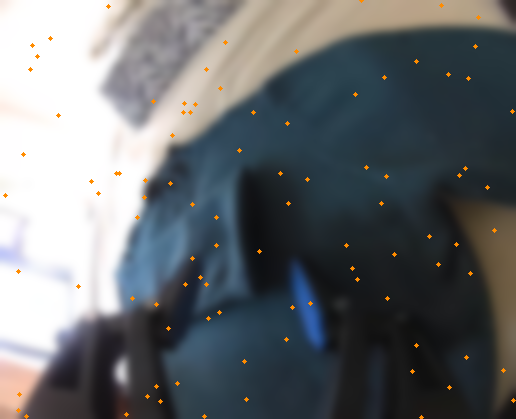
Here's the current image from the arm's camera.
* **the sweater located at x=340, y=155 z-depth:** 0.12 meters
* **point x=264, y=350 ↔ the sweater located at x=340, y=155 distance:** 0.13 meters
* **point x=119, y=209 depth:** 0.53 meters
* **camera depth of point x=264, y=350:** 0.12 meters
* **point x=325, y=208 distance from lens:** 0.12 meters
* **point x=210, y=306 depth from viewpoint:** 0.16 meters
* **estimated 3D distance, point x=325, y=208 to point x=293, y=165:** 0.04 meters
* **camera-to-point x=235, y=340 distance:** 0.14 meters
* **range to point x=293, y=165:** 0.15 meters
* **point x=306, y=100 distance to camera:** 0.15 meters
